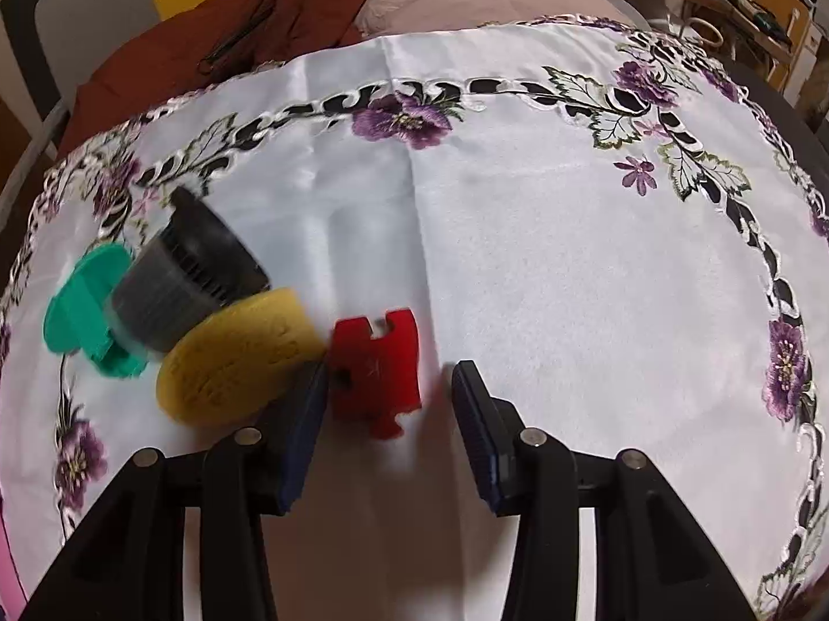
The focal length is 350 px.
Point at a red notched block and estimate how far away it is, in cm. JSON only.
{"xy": [377, 371], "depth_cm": 12.1}
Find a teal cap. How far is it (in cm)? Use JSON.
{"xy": [89, 314], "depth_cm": 12.2}
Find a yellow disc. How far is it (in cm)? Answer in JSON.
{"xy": [236, 363], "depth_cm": 11.6}
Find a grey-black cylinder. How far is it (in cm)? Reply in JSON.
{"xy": [190, 271], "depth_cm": 11.8}
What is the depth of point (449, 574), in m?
0.091
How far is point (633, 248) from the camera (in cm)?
14.3
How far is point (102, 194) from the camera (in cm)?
22.1
